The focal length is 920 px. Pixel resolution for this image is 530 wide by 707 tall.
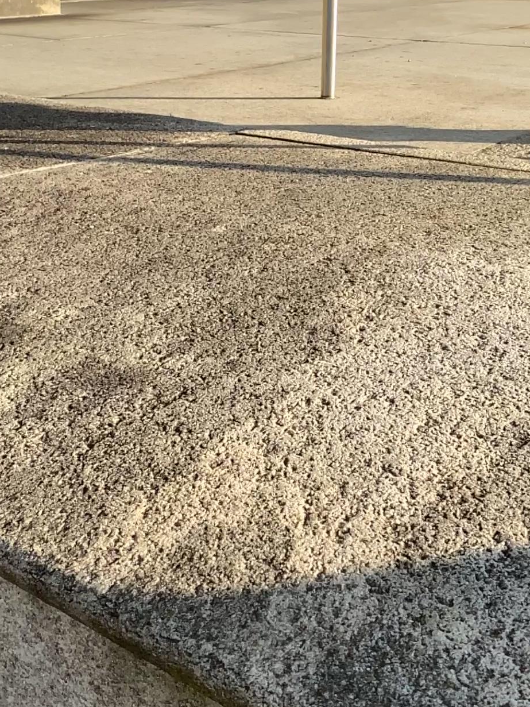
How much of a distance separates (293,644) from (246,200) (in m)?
1.01

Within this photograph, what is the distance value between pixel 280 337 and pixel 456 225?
48 centimetres

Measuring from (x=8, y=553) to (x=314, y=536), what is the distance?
0.22 metres

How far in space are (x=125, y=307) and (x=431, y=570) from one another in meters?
0.56

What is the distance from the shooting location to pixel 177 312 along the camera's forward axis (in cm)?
104

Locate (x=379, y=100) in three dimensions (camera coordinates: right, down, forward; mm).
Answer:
(328, -721, 2645)

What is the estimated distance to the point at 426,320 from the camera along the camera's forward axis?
0.99 meters

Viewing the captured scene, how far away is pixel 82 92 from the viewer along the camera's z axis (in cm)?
280

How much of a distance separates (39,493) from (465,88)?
2544 millimetres

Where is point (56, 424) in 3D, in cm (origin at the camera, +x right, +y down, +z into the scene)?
(-18, 6, 81)

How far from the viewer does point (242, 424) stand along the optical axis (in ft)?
2.62

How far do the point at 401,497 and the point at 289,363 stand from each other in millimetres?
251

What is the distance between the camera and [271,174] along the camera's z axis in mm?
1656

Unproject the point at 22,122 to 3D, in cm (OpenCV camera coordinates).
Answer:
(-57, -55, 219)

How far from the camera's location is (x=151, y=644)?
1.89 feet

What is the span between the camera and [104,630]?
2.00ft

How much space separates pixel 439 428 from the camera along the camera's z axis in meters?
0.78

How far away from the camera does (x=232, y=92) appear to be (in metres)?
2.82
